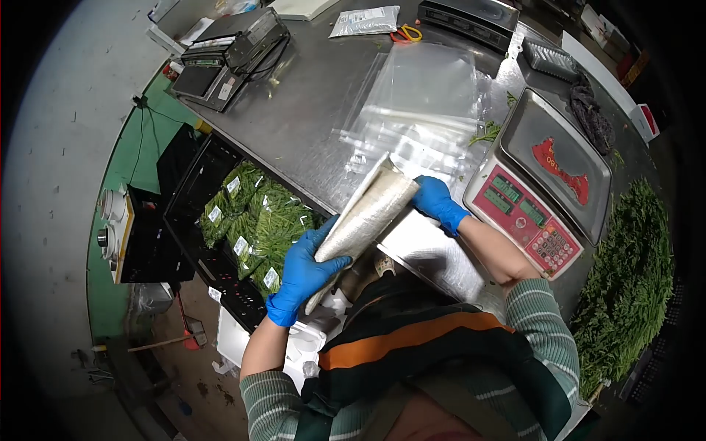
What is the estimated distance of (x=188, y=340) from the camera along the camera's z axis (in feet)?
4.869

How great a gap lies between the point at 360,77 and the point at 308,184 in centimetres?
34.7

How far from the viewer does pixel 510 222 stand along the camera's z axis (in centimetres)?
38.5

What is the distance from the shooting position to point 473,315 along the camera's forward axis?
21.6 centimetres

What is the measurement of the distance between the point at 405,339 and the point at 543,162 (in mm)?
434

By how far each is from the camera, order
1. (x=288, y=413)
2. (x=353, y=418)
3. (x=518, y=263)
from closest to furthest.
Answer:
(x=353, y=418) < (x=288, y=413) < (x=518, y=263)

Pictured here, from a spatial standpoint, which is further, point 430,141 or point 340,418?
point 430,141

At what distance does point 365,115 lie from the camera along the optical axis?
1.687 ft

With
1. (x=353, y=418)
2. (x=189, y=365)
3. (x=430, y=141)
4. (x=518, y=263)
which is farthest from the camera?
(x=189, y=365)

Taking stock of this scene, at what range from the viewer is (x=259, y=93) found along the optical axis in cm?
64.2

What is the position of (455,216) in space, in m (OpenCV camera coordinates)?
(0.191, -0.014, 0.363)

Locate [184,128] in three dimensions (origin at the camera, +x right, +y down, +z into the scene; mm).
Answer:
(-1128, -668, 1162)

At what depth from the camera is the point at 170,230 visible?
64.5cm

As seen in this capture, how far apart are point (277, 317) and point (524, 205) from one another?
0.502m

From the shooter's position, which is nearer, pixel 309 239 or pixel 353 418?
pixel 353 418

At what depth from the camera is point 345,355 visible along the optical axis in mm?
240

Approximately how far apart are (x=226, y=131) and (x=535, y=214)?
0.916 meters

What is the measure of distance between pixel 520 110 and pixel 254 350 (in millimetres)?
690

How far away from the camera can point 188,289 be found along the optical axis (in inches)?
65.71

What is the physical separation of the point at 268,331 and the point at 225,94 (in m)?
0.783

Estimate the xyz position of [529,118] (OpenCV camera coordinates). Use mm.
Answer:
(404, -235, 330)

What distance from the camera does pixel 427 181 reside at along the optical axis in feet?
1.361

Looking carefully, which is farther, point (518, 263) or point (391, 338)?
point (518, 263)
